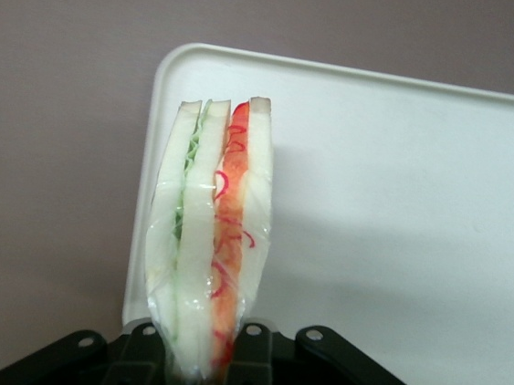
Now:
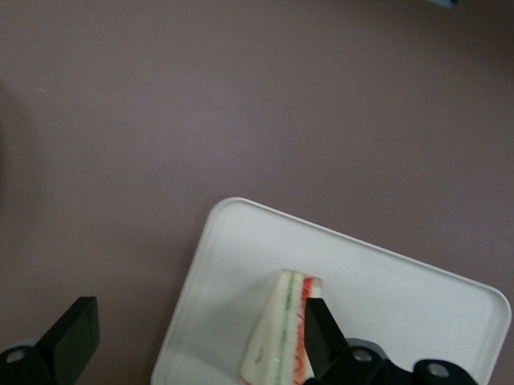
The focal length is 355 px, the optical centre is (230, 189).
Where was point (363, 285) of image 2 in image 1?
[398, 147]
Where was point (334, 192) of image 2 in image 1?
[334, 15]
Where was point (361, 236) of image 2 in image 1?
[384, 76]
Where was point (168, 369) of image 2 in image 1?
[144, 306]
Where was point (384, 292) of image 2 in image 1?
[431, 152]
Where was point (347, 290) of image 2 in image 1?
[375, 159]
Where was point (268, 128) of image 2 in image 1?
out of view
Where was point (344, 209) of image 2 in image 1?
[353, 39]
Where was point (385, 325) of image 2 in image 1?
[438, 200]
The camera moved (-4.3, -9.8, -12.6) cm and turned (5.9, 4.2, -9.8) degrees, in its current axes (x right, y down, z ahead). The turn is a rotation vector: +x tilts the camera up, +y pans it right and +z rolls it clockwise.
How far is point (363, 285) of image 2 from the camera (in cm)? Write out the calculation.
Match in image 1: (398, 147)
Lens distortion: small
Corrected for the turn = (398, 147) rotated by (-5.9, -4.2, 9.8) degrees = (368, 210)
Shift in y = 210 - 285 = -75 px
Pixels from centre = 210 - 189 = 21 px
Depth = (focal length × move down - pixels from centre × move ahead) / shift = (355 × (-9.8) - 21 × (-12.6)) / (-75) = (-3479 - (-264.6)) / (-75) = -3214.4 / (-75) = 42.9 cm
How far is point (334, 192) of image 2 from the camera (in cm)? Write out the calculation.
Match in image 1: (334, 15)
Lens distortion: small
Corrected for the turn = (334, 15) rotated by (-5.9, -4.2, 9.8) degrees = (326, 78)
Shift in y = 78 - 192 = -114 px
Pixels from centre = 78 - 189 = -111 px
Depth = (focal length × move down - pixels from centre × move ahead) / shift = (355 × (-9.8) - (-111) × (-12.6)) / (-114) = (-3479 - 1398.6) / (-114) = -4877.6 / (-114) = 42.8 cm
